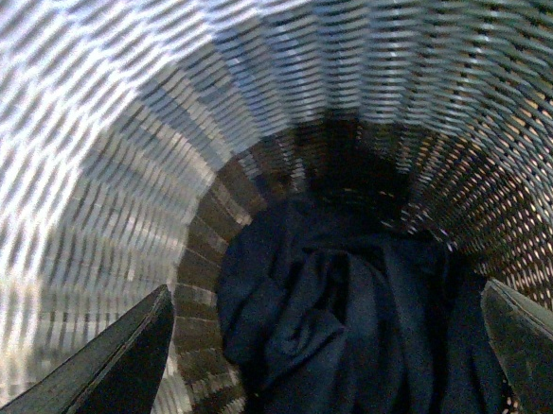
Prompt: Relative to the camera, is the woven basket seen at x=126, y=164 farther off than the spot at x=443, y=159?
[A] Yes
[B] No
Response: B

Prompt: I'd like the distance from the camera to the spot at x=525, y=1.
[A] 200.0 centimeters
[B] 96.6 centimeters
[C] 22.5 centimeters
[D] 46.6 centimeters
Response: C

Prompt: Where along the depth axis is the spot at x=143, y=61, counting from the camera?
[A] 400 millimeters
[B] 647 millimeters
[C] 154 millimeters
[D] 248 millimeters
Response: D

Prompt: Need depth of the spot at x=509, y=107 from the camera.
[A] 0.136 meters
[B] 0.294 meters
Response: B

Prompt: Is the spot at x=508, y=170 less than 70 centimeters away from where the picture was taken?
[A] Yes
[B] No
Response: A

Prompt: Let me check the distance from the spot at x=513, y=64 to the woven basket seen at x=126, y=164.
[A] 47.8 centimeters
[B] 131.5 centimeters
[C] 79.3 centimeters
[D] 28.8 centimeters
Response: D

